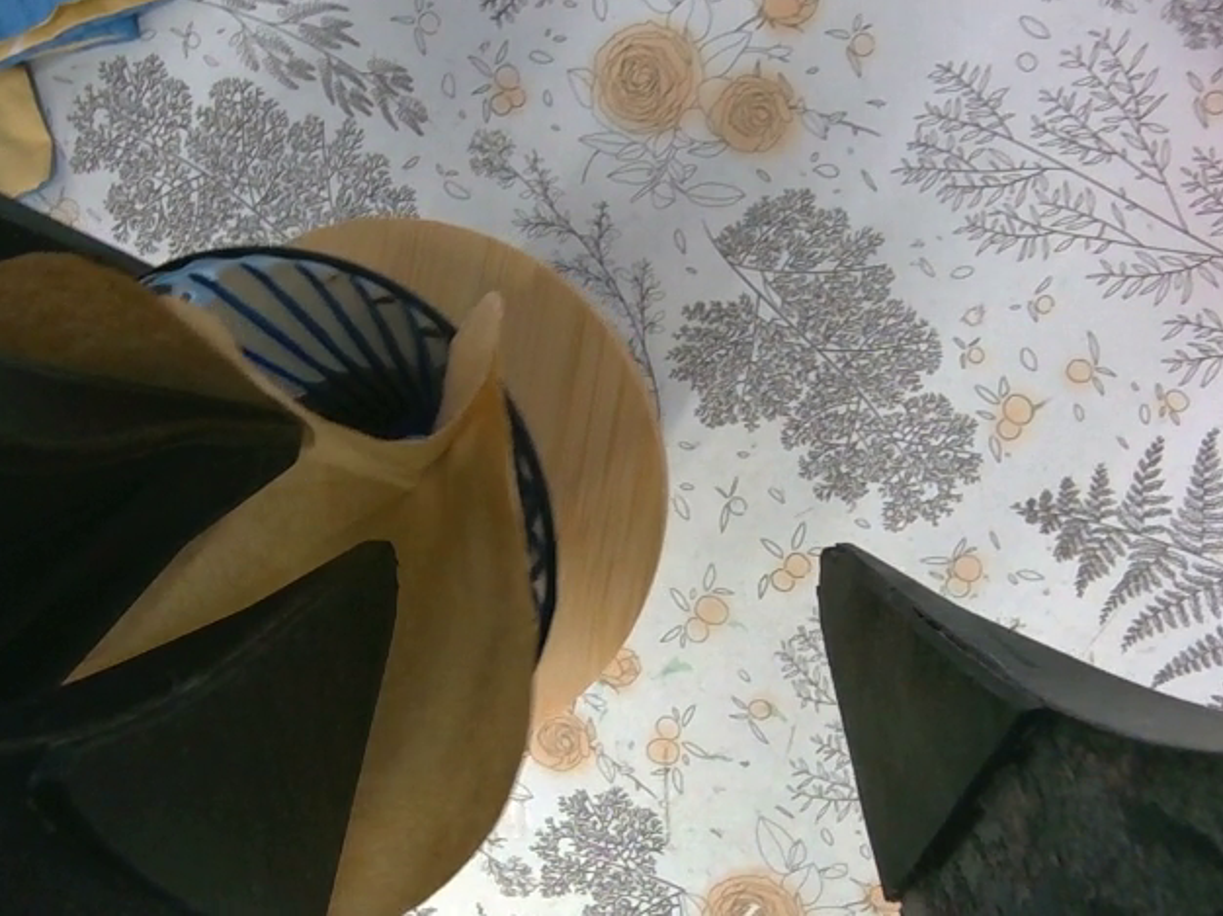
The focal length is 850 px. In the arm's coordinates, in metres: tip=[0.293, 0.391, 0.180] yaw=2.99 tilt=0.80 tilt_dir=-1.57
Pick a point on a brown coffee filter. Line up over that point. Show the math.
Brown coffee filter: at (444, 676)
Where the gripper would land: (627, 532)
Gap right in the image ≈ -0.020 m
Gap up in the image ≈ -0.013 m
Image right, in the arm's axes = (cos(yaw), sin(yaw)) = (cos(2.99), sin(2.99)) = (-0.989, 0.151)
Image up, in the arm's axes = (-sin(yaw), cos(yaw)) = (-0.151, -0.989)
Move = gap right × image right + gap up × image up = -0.020 × (-0.989, 0.151) + (-0.013) × (-0.151, -0.989) = (0.022, 0.010) m
Goal = tip + move = (0.293, 0.391) + (0.022, 0.010) = (0.315, 0.401) m
Length of the move = √(0.022² + 0.010²) = 0.024 m
Lined up to begin with (within 0.02 m)? 0.024 ≥ 0.02, so no
